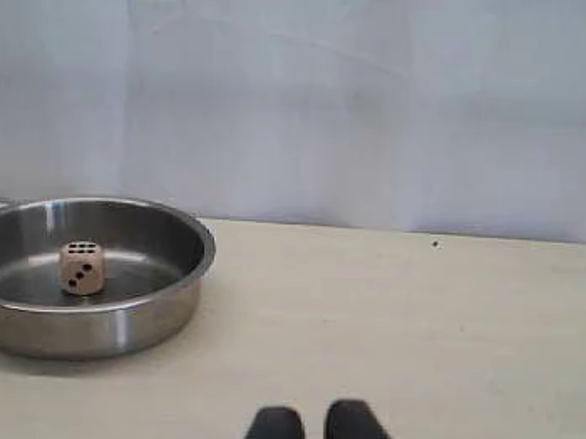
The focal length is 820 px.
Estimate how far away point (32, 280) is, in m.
0.593
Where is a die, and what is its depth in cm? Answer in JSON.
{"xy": [79, 255], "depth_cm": 56.4}
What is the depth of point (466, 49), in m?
0.636
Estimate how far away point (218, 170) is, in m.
0.699
